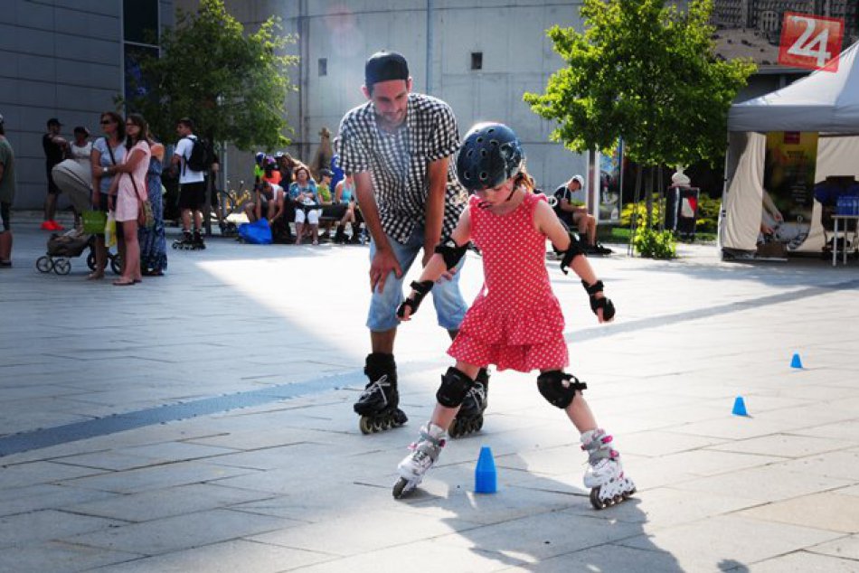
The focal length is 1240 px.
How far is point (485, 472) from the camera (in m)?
4.652
